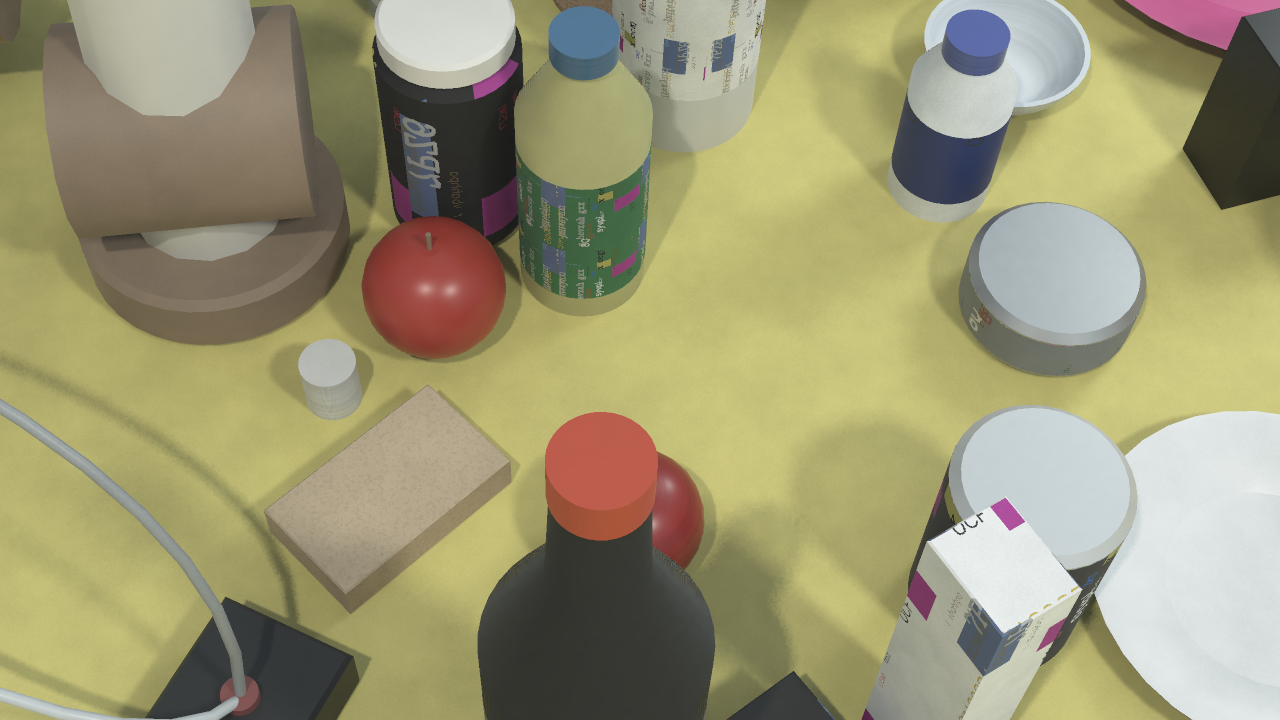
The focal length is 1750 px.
**i need the depth for the box at (388, 497)
A. 0.38 m
B. 0.77 m
C. 0.19 m**
B. 0.77 m

**Under 0.3 m from the camera, the jar at (450, 109)?
A. No
B. Yes**
A. No

**What's the distance from my viewpoint to the spot at pixel (296, 545)?
A. 0.37 m
B. 0.76 m
C. 0.18 m
D. 1.55 m**
B. 0.76 m

